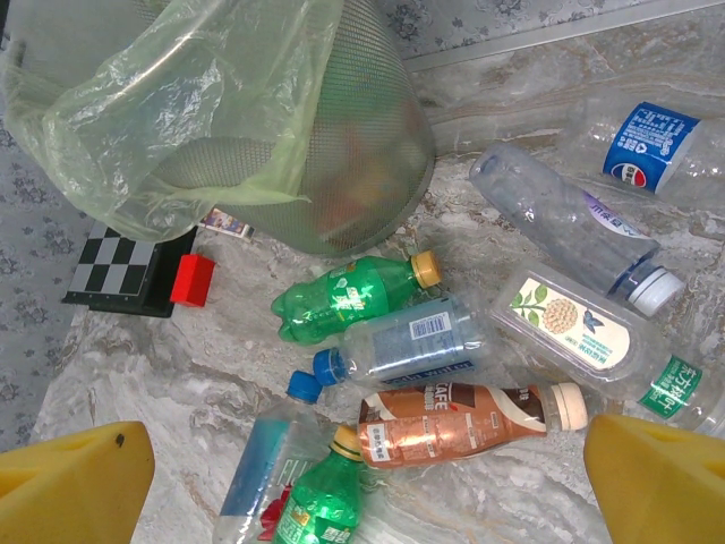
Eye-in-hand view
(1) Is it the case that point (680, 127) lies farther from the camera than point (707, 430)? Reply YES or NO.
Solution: YES
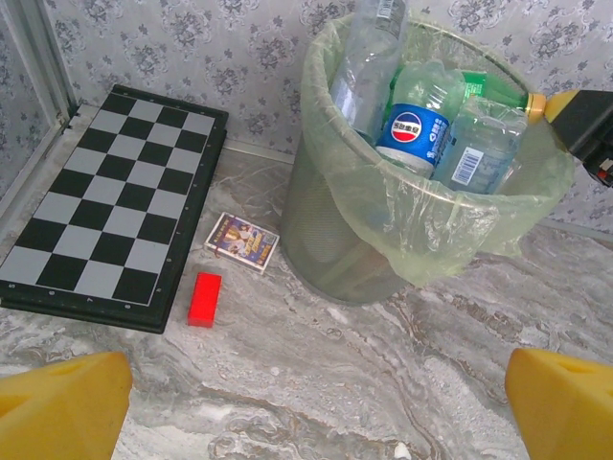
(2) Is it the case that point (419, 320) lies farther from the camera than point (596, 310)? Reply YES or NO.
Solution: NO
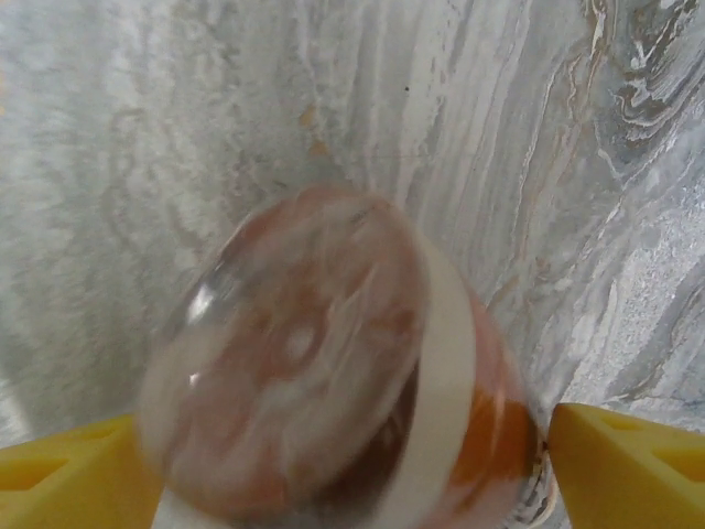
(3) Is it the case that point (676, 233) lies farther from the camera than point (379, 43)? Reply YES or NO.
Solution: YES
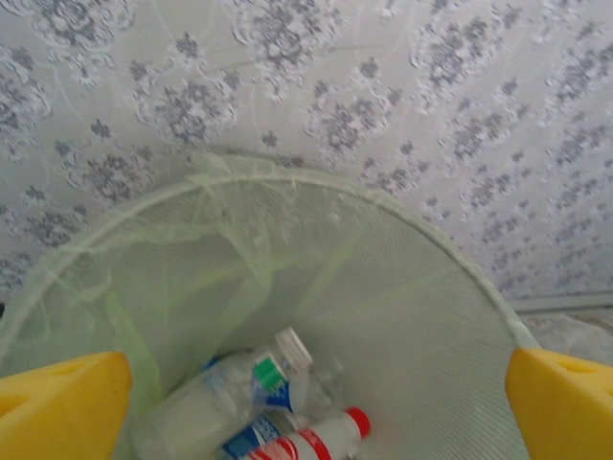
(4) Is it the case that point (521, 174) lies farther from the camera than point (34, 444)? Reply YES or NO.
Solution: YES
